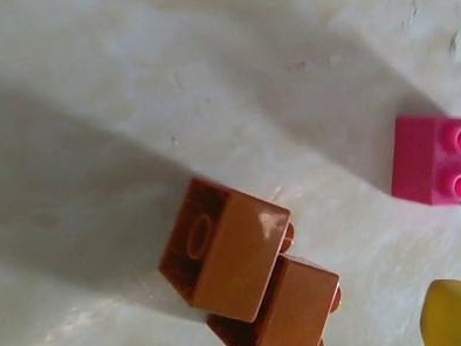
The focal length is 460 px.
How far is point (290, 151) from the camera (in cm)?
16.0
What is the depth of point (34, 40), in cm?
13.0
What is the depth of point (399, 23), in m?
0.175
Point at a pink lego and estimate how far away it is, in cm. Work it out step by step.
Pixel: (447, 158)
Opposite edges: (446, 205), (452, 118)
Apparent size = sqrt((452 - 446)**2 + (205 - 118)**2) = 87 px
Physical size ~ 3.0 cm
Depth = focal length * physical size / apparent size = 460 * 3.0 / 87 = 15.9 cm
